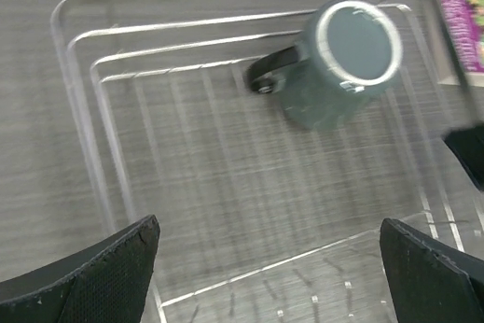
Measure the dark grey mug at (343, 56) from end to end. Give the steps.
True size ≈ 12.6 cm
Edges: (282, 107), (389, 19)
Size in pixels = √((389 - 282)² + (107 - 19)²) = 139 px
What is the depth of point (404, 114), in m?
0.419
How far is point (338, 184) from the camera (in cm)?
38.0
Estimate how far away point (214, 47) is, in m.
0.362
